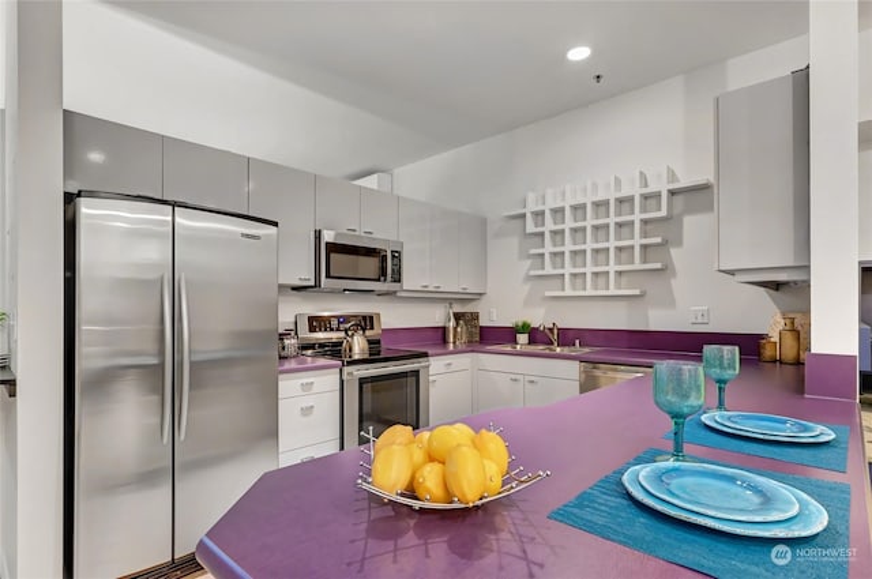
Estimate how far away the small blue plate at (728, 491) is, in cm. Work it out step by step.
Endpoints: (637, 477), (799, 506)
Physical size ≈ 25.4 cm
Apparent size = √((799 - 637)² + (506 - 477)²) = 165 px
Focal length ≈ 460 px
Distance = focal length · physical size / apparent size = 460 · 25.4 / 165 = 70.8 cm
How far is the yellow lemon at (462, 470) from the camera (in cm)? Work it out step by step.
Endpoints: (465, 445), (465, 503)
Physical size ≈ 8.2 cm
Apparent size = 503 - 445 = 58 px
Distance = focal length · physical size / apparent size = 460 · 8.2 / 58 = 65.0 cm
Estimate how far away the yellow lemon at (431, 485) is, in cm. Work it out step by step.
Endpoints: (433, 461), (433, 503)
Physical size ≈ 6.1 cm
Apparent size = 503 - 461 = 42 px
Distance = focal length · physical size / apparent size = 460 · 6.1 / 42 = 66.8 cm
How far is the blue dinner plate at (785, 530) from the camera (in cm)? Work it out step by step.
Endpoints: (623, 488), (829, 519)
Physical size ≈ 28.1 cm
Apparent size = √((829 - 623)² + (519 - 488)²) = 208 px
Distance = focal length · physical size / apparent size = 460 · 28.1 / 208 = 62.1 cm
